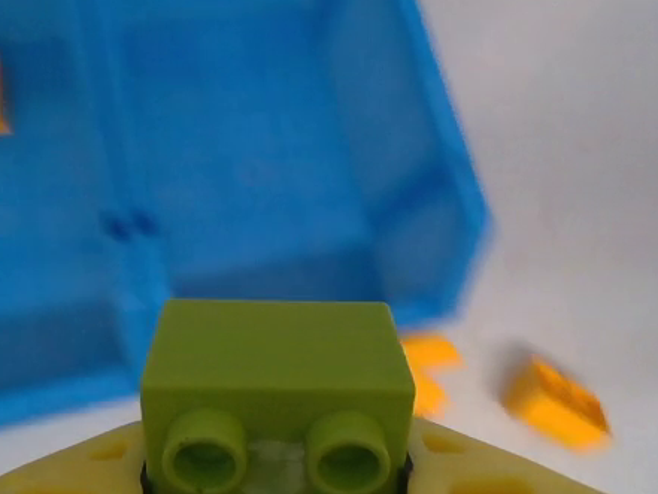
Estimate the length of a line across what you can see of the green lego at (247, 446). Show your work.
Real size ≈ 3.1 cm
Edge pixels: (146, 446), (406, 446)
Apparent size = 406 - 146 = 260 px
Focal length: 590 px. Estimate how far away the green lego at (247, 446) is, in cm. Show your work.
Distance from the camera = focal length × real size / apparent size = 590 × 3.1 / 260 = 7.0 cm
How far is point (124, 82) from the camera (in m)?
0.244
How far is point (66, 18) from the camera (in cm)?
24.9
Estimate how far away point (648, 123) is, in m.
0.420
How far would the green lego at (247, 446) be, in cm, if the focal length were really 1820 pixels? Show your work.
Distance from the camera = focal length × real size / apparent size = 1820 × 3.1 / 260 = 21.7 cm
